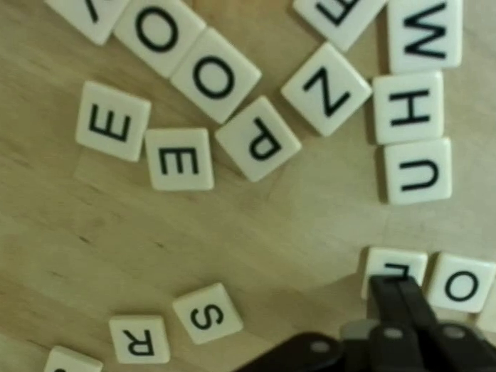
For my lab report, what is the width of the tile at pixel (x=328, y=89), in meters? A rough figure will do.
0.02 meters

